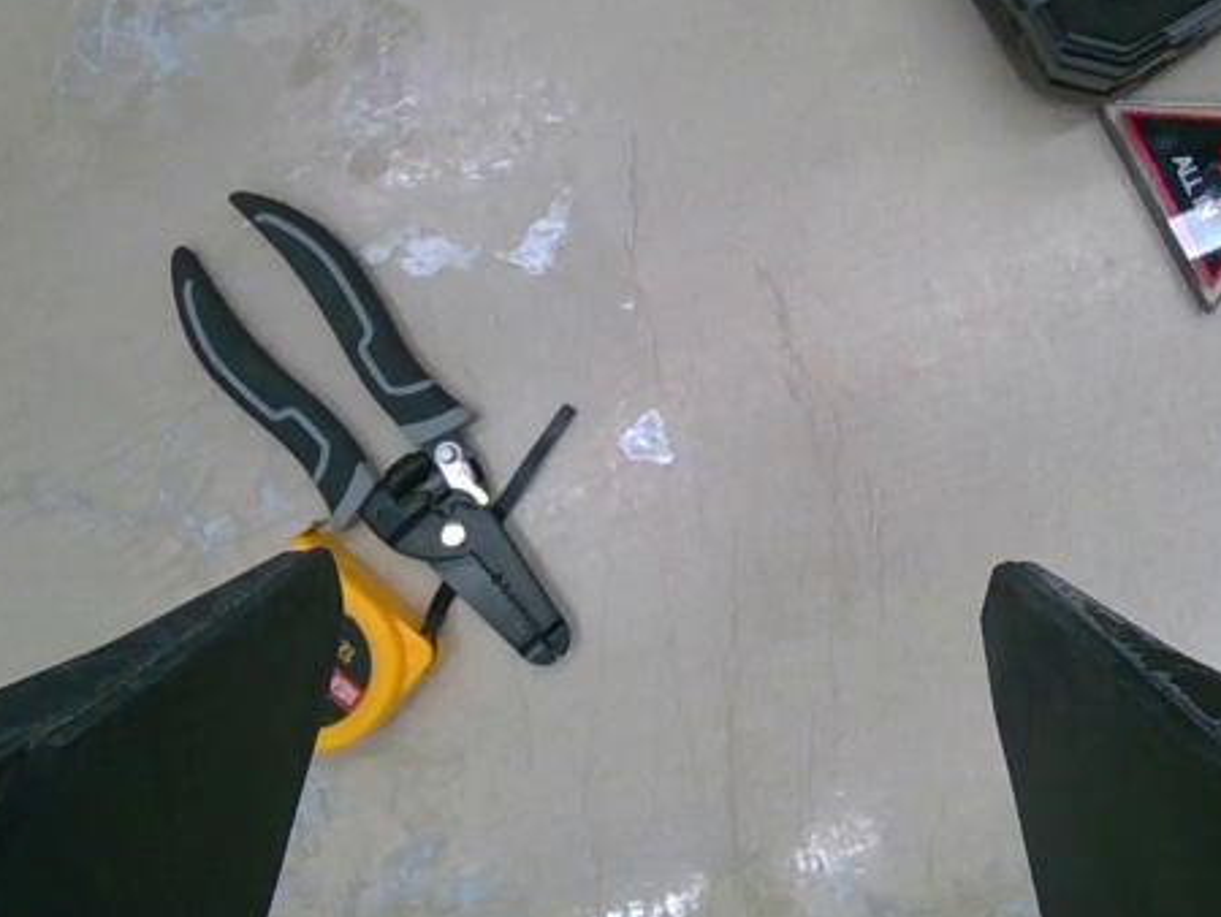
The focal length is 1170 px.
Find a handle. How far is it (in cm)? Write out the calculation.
Location: (419, 405)
Endpoints: (269, 198), (445, 436)
Apparent size = sqrt((445 - 269)**2 + (436 - 198)**2) = 296 px
Physical size ~ 9.4 cm
Distance = focal length * physical size / apparent size = 1170 * 9.4 / 296 = 37.2 cm
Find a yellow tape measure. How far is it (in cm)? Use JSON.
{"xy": [386, 652], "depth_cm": 35.1}
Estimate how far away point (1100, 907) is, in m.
0.105
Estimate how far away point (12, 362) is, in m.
0.386
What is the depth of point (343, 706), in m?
0.351
